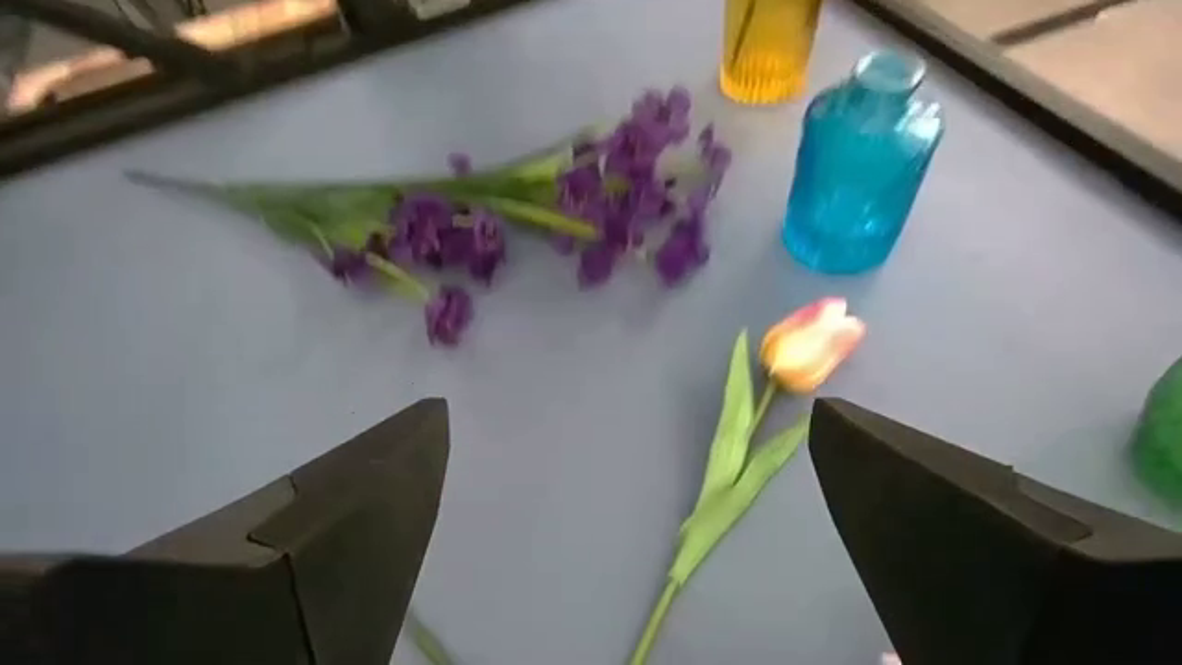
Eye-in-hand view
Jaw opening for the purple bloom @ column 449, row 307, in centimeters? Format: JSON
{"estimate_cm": 2.6}

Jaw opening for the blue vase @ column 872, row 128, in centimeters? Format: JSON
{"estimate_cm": 6.3}

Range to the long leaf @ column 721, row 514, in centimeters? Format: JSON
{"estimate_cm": 26.4}

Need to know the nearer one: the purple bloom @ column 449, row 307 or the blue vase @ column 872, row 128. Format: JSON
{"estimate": "blue vase"}

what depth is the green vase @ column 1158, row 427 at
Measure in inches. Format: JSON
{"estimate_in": 9.5}

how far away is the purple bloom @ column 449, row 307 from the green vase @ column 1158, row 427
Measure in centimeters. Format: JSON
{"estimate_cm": 33.3}

